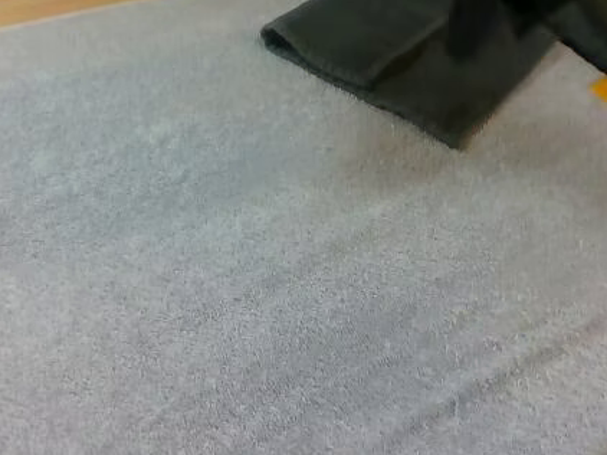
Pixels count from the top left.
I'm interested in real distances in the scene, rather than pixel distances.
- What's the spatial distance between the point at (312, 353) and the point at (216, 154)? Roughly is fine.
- 16 cm
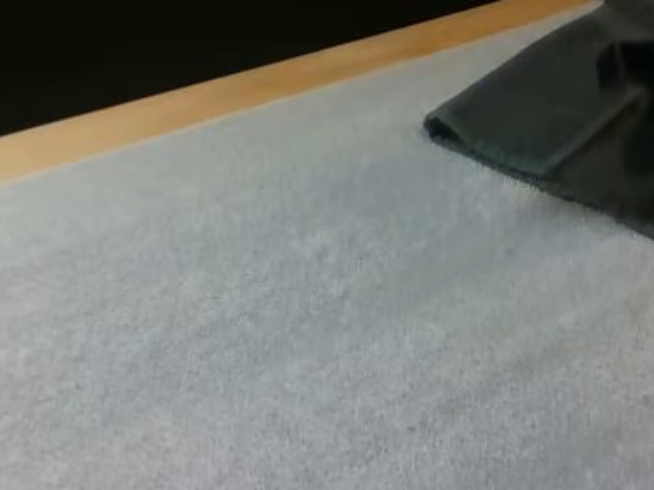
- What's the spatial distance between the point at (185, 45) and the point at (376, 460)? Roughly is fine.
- 53 cm
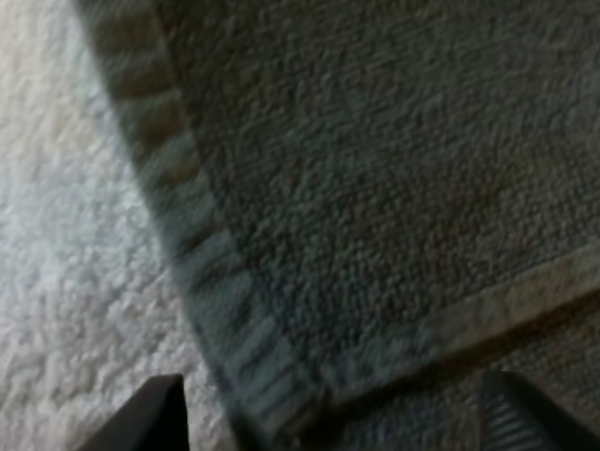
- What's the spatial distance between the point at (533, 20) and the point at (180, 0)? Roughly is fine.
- 7 cm
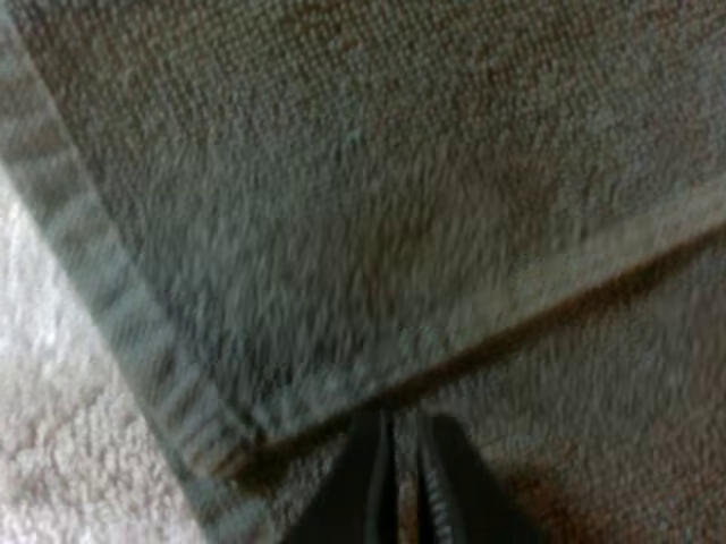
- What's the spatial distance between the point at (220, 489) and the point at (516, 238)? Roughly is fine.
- 7 cm
